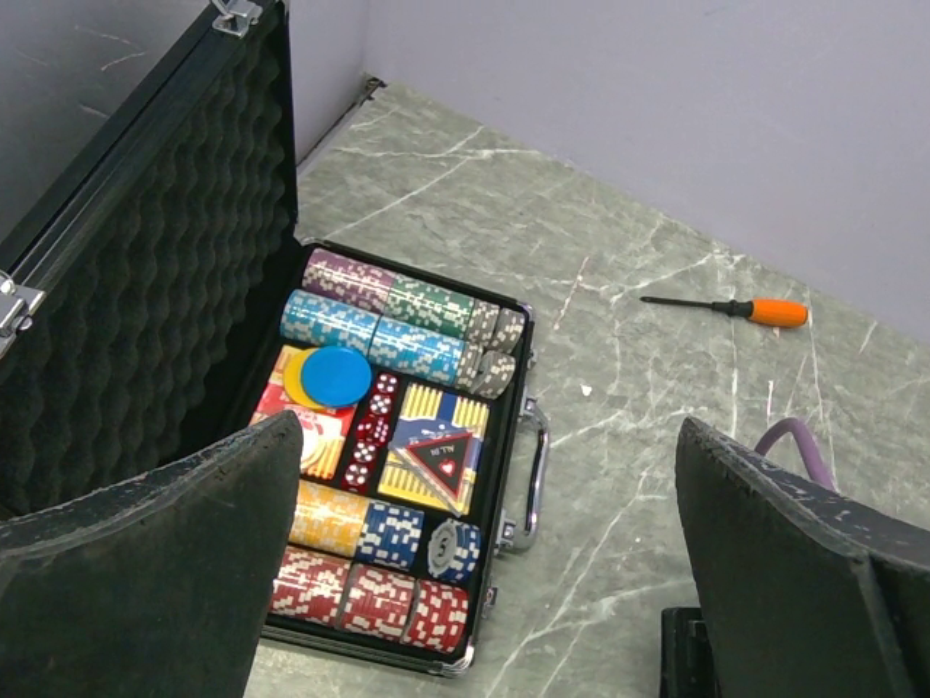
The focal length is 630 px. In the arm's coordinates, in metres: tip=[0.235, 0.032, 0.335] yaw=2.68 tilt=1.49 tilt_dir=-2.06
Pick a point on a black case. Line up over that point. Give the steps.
Black case: pixel (98, 370)
Where the gripper would land: (358, 638)
Gap right in the picture ≈ -0.143 m
Gap up in the picture ≈ 0.082 m
Picture right, in the arm's axes = (cos(yaw), sin(yaw)) = (cos(2.68), sin(2.68)) = (-0.895, 0.445)
Picture up, in the arm's axes = (-sin(yaw), cos(yaw)) = (-0.445, -0.895)
Move = gap right × picture right + gap up × picture up = -0.143 × (-0.895, 0.445) + 0.082 × (-0.445, -0.895) = (0.091, -0.137) m
Target = tip + move = (0.235, 0.032) + (0.091, -0.137) = (0.326, -0.105) m
Length of the move = √(0.091² + (-0.137)²) = 0.164 m
Lined up before moving (within 0.02 m)? 0.164 ≥ 0.02, so no
